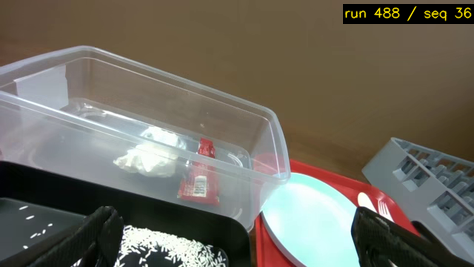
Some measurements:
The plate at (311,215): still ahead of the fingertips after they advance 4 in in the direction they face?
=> Yes.
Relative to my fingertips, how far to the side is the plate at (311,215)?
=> Close to 4.4 in right.
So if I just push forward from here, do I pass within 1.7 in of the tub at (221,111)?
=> No.
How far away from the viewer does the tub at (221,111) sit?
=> Estimated at 15.6 in.
